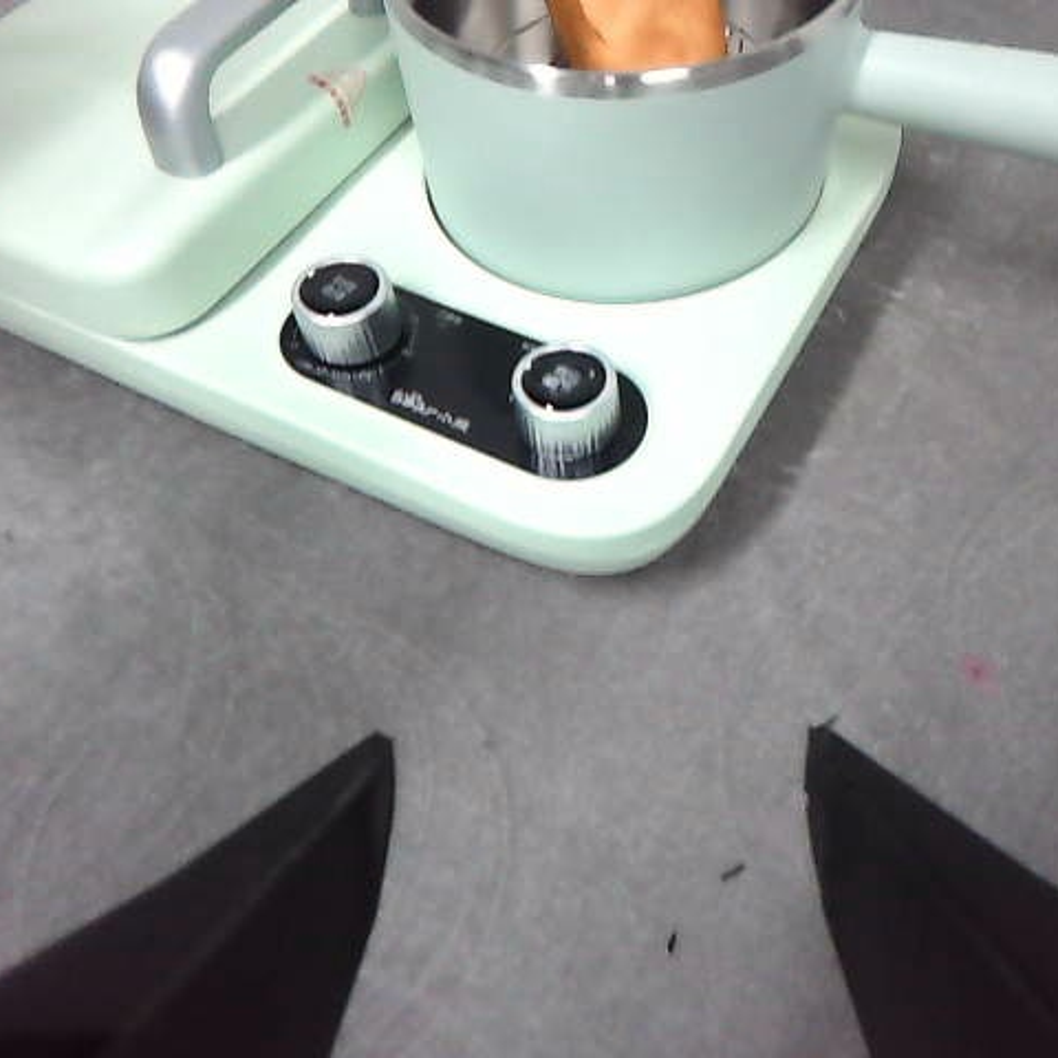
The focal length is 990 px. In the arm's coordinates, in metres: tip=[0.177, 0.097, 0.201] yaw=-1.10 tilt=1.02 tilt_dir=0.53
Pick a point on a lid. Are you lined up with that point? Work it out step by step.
Lid: at (20, 186)
Going straight down, the gripper lands at: (656, 1049)
Error right in the picture ≈ -0.209 m
Error up in the picture ≈ 0.250 m
Picture right, in the arm's axes = (cos(yaw), sin(yaw)) = (cos(-1.10), sin(-1.10)) = (0.454, -0.891)
Picture up, in the arm's axes = (-sin(yaw), cos(yaw)) = (0.891, 0.454)
Move = error right * picture right + error up * picture up = -0.209 * (0.454, -0.891) + 0.250 * (0.891, 0.454) = (0.128, 0.300) m
New position = tip + move = (0.177, 0.097) + (0.128, 0.300) = (0.305, 0.397) m
Length of the move = sqrt(0.128^2 + 0.300^2) = 0.326 m
Lined up (within 0.02 m)? 0.326 >= 0.02, so no
